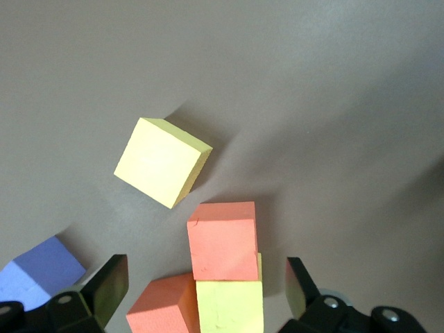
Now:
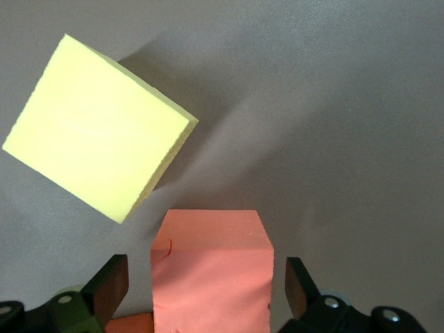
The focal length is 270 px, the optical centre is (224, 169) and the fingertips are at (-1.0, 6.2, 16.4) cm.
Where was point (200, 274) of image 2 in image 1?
[214, 235]
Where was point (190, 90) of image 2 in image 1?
[206, 130]
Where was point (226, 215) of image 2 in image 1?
[233, 204]
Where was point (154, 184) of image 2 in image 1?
[188, 188]
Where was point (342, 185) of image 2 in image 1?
[307, 181]
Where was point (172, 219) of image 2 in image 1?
[201, 208]
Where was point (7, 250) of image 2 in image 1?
[109, 232]
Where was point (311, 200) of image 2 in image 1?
[287, 192]
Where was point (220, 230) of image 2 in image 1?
[227, 212]
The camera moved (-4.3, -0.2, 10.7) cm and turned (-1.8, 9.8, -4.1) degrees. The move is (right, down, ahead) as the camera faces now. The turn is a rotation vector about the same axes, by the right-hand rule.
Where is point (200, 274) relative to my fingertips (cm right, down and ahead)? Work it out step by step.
Match in image 1: (214, 235)
Lens distortion: small
With the camera's turn undone = (214, 235) rotated by (1.8, -9.8, 4.1) degrees = (163, 225)
Parallax in y = 225 - 274 = -49 px
Pixels from centre = 225 - 169 = 56 px
Depth = (focal length × move down - pixels from centre × move ahead) / parallax = (270 × (-0.2) - 56 × 10.7) / (-49) = (-54 - 599.2) / (-49) = -653.2 / (-49) = 13.3 cm
Right of the camera = (x - centre x) × depth / focal length = (200 - 224) × 13.3 / 270 = -1.2 cm
Down from the camera = (y - centre y) × depth / focal length = (274 - 169) × 13.3 / 270 = 5.2 cm
From the fingertips = (right, down, depth) - fingertips = (-1.2, 5.2, 13.3) - (-1.0, 6.2, 16.4) = (-0.2, -1.0, -3.1) cm
Is that point where the fingertips would close? maybe
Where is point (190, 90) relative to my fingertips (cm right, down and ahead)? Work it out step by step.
Match in image 1: (206, 130)
Lens distortion: small
With the camera's turn undone = (206, 130) rotated by (1.8, -9.8, 4.1) degrees = (162, 117)
Parallax in x = 162 - 190 = -28 px
Pixels from centre = 162 - 224 = -62 px
Depth = (focal length × move right - pixels from centre × move ahead) / parallax = (270 × (-4.3) - (-62) × 10.7) / (-28) = (-1161 - (-663.4)) / (-28) = -497.6 / (-28) = 17.8 cm
Right of the camera = (x - centre x) × depth / focal length = (190 - 224) × 17.8 / 270 = -2.2 cm
Down from the camera = (y - centre y) × depth / focal length = (90 - 169) × 17.8 / 270 = -5.2 cm
From the fingertips = (right, down, depth) - fingertips = (-2.2, -5.2, 17.8) - (-1.0, 6.2, 16.4) = (-1.2, -11.4, 1.4) cm
Is that point where the fingertips would close? no
